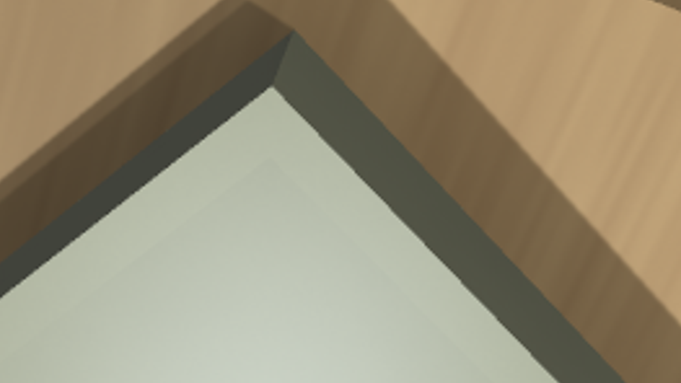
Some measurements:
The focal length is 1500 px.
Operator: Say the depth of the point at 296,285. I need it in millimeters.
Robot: 215
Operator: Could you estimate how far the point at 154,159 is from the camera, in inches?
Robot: 7.9
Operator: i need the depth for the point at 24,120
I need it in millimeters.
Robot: 211
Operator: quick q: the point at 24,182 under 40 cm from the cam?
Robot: Yes.
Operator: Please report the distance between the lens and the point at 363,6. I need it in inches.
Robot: 7.7
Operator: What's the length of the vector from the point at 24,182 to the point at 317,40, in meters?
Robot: 0.048
